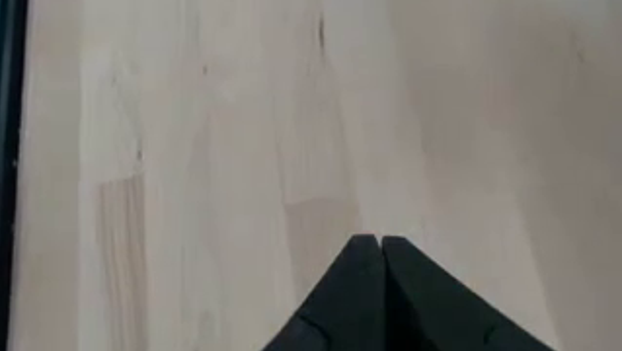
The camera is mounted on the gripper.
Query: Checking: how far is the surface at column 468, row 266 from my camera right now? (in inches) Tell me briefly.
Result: The surface at column 468, row 266 sits 14.6 in from the camera.
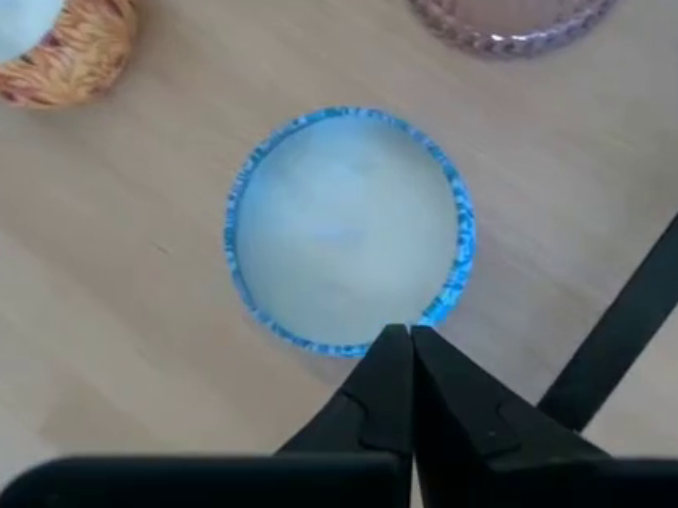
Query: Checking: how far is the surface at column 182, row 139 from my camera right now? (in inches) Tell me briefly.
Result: The surface at column 182, row 139 sits 6.9 in from the camera.
